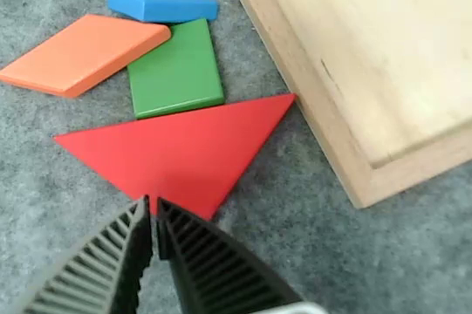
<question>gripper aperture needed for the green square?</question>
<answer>0.036 metres</answer>
